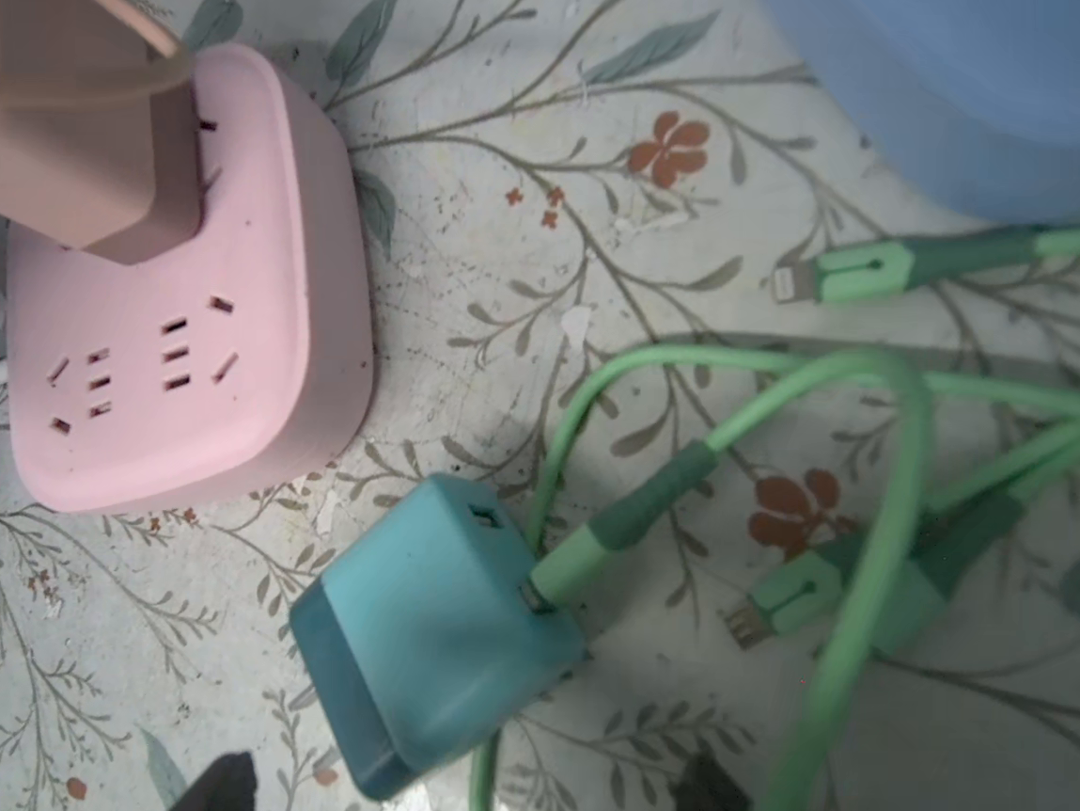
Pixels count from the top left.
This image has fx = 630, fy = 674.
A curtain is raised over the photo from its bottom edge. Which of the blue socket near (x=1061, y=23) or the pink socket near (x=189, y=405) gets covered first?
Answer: The pink socket.
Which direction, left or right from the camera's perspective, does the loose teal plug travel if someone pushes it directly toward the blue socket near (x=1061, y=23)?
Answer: Right.
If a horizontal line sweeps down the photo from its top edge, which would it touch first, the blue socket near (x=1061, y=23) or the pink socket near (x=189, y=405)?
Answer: The blue socket.
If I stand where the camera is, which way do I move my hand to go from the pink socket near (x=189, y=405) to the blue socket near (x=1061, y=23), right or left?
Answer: Right.
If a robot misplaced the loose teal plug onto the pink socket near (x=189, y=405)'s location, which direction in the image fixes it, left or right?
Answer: Right.
